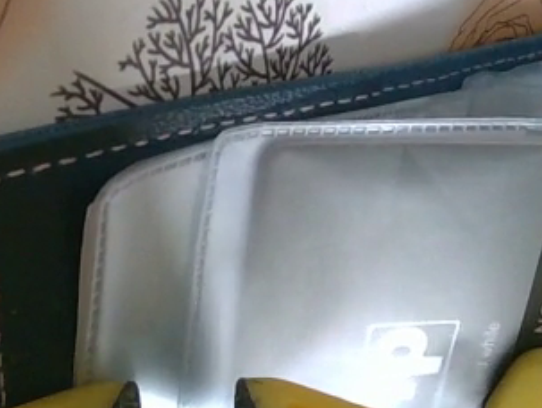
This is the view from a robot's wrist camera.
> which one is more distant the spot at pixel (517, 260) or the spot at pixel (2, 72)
The spot at pixel (517, 260).
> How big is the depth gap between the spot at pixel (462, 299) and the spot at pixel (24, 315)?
About 34 mm.
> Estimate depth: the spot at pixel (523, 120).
About 103 mm.
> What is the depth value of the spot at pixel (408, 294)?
About 105 mm.
